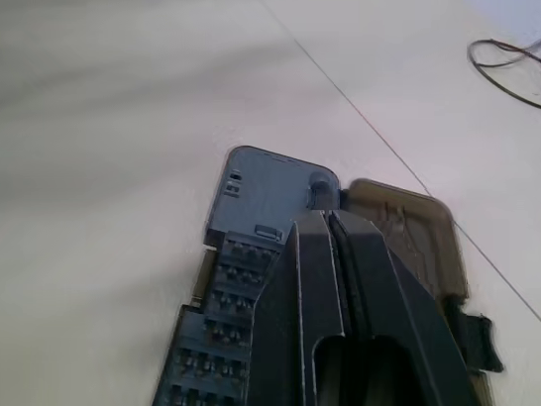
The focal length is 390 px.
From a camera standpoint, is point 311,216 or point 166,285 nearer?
point 311,216

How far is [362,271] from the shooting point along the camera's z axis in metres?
0.066

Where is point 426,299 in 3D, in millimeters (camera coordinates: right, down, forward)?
(26, 16, 64)

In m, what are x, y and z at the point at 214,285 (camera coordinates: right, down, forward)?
(-0.028, 0.042, 0.199)

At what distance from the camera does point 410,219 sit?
0.867 ft

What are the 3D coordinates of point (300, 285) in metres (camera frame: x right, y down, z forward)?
(0.005, 0.014, 0.065)

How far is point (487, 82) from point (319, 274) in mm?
545

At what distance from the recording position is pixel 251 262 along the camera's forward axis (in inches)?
8.13

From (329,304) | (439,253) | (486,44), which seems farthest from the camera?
(486,44)

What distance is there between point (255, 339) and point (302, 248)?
0.065 ft

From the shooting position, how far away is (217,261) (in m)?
0.207

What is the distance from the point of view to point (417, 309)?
0.202 feet

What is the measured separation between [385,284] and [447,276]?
205 millimetres

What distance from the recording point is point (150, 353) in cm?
18.9

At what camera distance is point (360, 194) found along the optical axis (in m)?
0.261

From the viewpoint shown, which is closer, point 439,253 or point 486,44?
point 439,253

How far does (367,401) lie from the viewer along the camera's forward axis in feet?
0.200

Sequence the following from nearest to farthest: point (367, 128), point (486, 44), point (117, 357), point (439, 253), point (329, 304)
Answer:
point (329, 304), point (117, 357), point (439, 253), point (367, 128), point (486, 44)

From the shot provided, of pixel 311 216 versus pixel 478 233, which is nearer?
pixel 311 216

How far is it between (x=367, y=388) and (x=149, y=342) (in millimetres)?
157

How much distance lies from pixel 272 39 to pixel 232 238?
1.013ft

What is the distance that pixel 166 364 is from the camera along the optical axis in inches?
6.98

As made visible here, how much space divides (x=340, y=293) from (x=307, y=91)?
356 millimetres
